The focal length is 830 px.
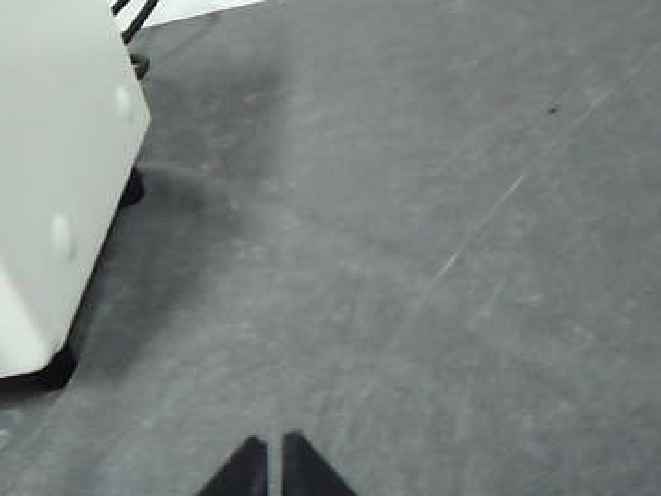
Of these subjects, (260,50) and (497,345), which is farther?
(260,50)

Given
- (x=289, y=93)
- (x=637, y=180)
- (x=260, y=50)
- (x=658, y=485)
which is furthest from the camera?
(x=260, y=50)

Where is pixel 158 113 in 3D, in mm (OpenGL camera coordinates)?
(-113, 88, -543)

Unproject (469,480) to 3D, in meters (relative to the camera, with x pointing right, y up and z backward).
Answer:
(0.042, -0.071, -0.256)

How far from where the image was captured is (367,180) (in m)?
0.42

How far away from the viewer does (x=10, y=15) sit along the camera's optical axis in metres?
0.30

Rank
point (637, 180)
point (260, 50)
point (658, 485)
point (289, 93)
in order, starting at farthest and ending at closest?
point (260, 50)
point (289, 93)
point (637, 180)
point (658, 485)

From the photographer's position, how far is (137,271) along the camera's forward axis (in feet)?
1.28

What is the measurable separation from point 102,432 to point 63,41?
6.47 inches

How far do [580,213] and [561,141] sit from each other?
63 millimetres

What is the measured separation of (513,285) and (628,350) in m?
0.05

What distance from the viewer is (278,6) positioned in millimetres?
675

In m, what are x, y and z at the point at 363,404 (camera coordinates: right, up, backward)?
(0.012, -0.054, -0.291)

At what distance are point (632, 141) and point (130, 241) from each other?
243 millimetres

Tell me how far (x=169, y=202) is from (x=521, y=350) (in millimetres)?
217

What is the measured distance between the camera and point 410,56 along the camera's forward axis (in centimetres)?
53.3

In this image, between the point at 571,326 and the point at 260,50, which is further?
the point at 260,50

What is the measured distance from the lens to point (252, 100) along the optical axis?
52.8 centimetres

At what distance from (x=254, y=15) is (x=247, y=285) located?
368mm

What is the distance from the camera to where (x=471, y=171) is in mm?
404

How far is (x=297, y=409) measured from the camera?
0.969 ft

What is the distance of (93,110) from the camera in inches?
14.64

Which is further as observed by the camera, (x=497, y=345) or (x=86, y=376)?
(x=86, y=376)
